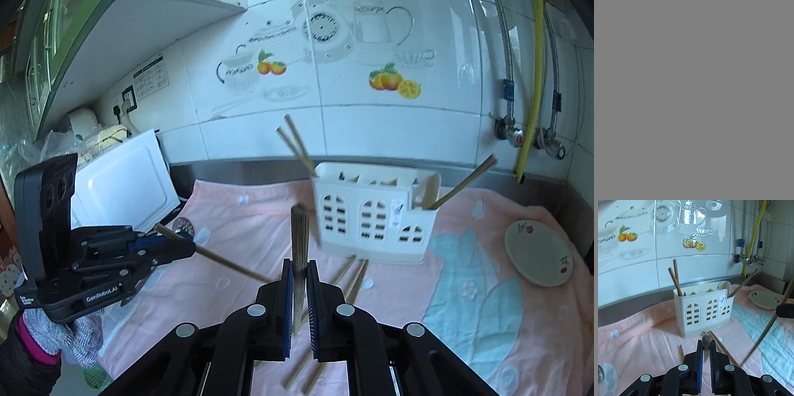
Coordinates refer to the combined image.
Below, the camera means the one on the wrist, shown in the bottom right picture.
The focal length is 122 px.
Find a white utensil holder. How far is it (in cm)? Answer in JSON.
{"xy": [705, 311], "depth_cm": 35.9}
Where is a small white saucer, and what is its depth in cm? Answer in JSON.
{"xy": [763, 300], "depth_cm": 60.0}
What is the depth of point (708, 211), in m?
0.357
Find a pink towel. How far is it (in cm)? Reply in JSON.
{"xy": [636, 339], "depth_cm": 34.6}
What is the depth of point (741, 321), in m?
0.462
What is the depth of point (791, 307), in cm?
13.9
